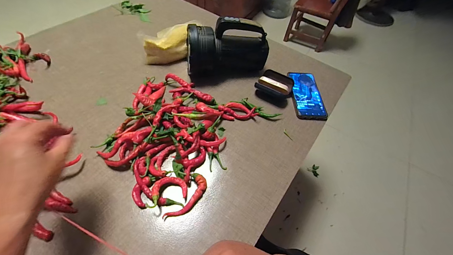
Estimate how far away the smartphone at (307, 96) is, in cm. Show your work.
Edges: (301, 72), (313, 119)
Actual size parallel to the image plane ~ 12.9 cm
Size in pixels = sqrt((313 - 301)**2 + (119 - 72)**2) = 49 px
Focal length ~ 210 px
Depth = focal length * actual size / size in pixels = 210 * 12.9 / 49 = 55.3 cm
